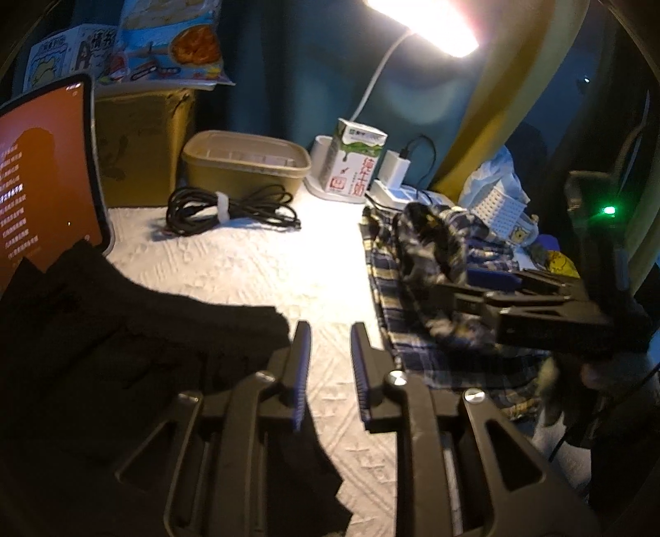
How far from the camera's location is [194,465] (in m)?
0.05

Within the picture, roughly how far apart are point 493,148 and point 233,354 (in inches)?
20.13

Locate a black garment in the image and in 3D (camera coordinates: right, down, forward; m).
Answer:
(123,330), at (-0.121, 0.037, 0.116)

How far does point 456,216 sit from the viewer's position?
0.23m

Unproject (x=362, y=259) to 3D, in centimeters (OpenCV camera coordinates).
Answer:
(4.3, -1.1, 28.3)

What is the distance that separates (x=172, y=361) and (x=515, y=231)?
0.58 metres

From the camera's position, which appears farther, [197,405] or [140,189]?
[140,189]

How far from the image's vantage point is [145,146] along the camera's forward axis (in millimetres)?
182

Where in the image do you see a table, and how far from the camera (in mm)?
(247, 264), 226 mm

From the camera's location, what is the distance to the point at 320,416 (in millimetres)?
152

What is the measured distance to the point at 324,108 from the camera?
1.050 ft

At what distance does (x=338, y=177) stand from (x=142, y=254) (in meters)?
0.26

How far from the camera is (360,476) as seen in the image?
126mm

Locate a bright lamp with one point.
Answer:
(429, 24)

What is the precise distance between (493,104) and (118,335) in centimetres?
55.1

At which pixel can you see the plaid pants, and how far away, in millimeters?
(417, 264), 221 millimeters

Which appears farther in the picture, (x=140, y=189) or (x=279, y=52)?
(x=279, y=52)

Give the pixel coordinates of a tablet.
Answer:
(41, 174)

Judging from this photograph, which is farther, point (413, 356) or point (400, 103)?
point (400, 103)

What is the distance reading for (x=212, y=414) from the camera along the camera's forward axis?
66 millimetres

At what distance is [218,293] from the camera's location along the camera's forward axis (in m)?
0.20

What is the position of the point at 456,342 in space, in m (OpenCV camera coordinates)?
(0.110, 0.061, 0.188)
